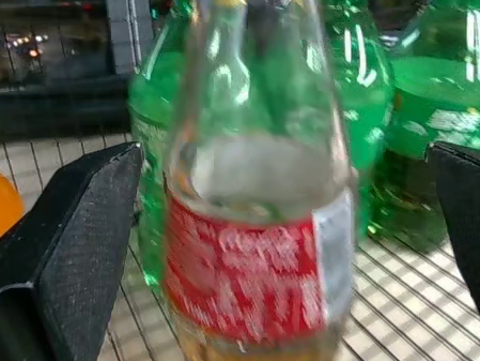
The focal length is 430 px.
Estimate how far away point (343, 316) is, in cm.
12.0
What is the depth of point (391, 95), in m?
0.215
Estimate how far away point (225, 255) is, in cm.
11.1
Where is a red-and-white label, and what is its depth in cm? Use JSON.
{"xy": [251, 283], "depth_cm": 11.1}
